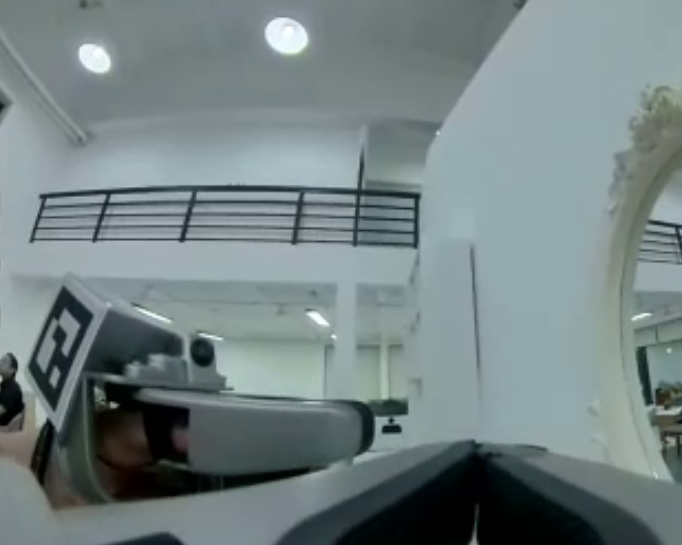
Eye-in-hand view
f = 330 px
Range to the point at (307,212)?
4.29 m
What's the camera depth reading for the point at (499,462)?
0.09 m
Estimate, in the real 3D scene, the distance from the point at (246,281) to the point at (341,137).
2.34 m
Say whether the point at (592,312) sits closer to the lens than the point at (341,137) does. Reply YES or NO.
YES
